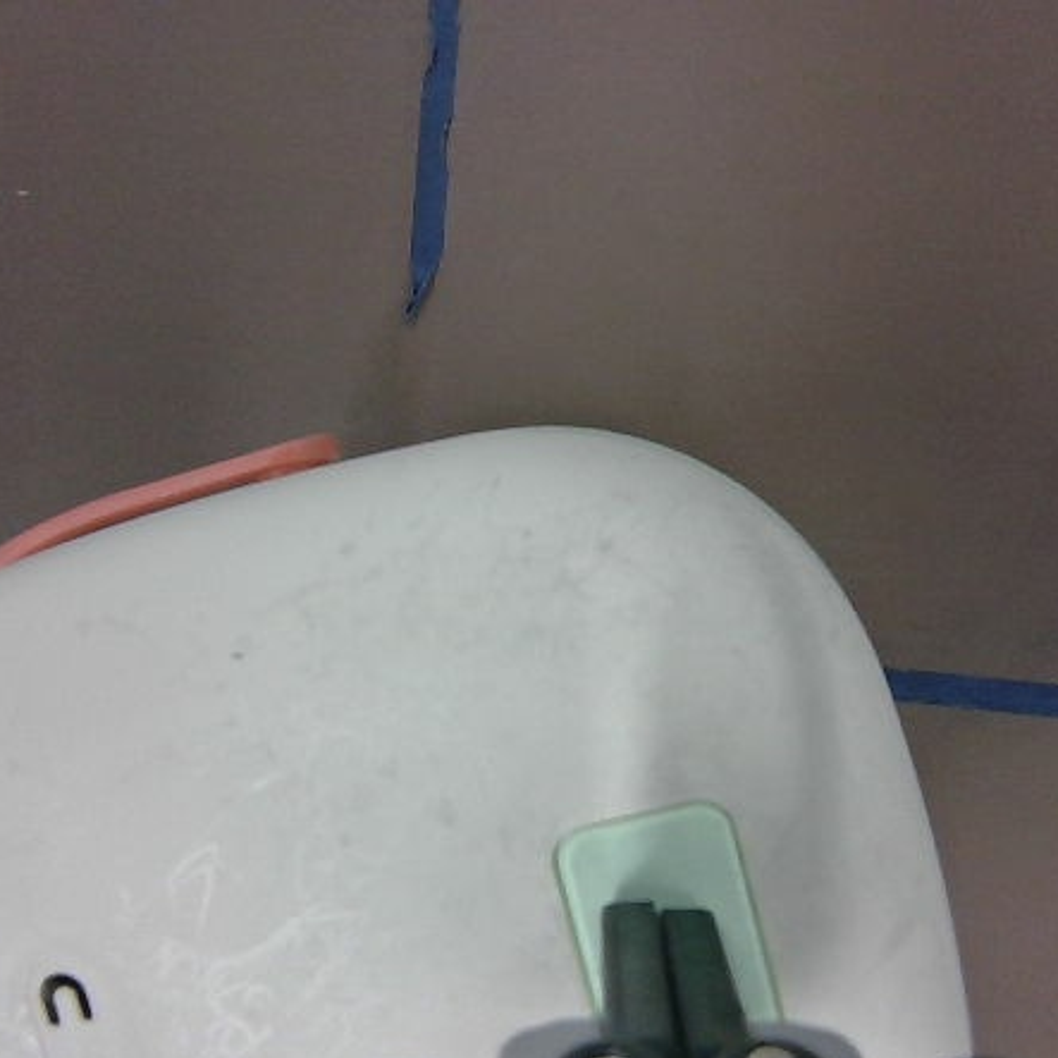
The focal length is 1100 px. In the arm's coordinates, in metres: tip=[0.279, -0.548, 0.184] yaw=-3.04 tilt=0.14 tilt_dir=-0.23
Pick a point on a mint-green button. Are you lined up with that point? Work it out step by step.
Mint-green button: at (634, 865)
Going straight down, the gripper lands at: (697, 730)
Offset right in the picture ~ -0.003 m
Offset up in the picture ~ 0.016 m (measured in the arm's xy plane; from this camera angle, the point appears below the landing spot)
Picture right, in the arm's axes = (cos(yaw), sin(yaw)) = (cos(-3.04), sin(-3.04)) = (-0.995, -0.101)
Picture up, in the arm's axes = (-sin(yaw), cos(yaw)) = (0.101, -0.995)
Move = offset right * picture right + offset up * picture up = -0.003 * (-0.995, -0.101) + 0.016 * (0.101, -0.995) = (0.005, -0.016) m
Target = tip + move = (0.279, -0.548) + (0.005, -0.016) = (0.284, -0.564) m
Length of the move = sqrt(0.005**2 + (-0.016)**2) = 0.017 m
Lined up (within 0.02 m)? 0.017 < 0.02, so yes
